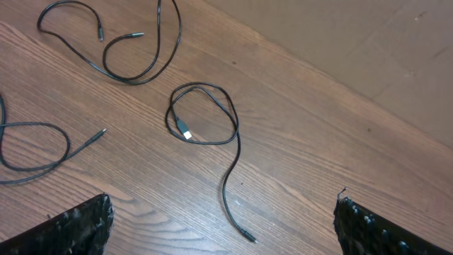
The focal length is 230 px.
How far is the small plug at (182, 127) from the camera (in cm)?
45.0
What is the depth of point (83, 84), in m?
0.44
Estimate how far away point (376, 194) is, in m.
0.53
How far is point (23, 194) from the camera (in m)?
0.34
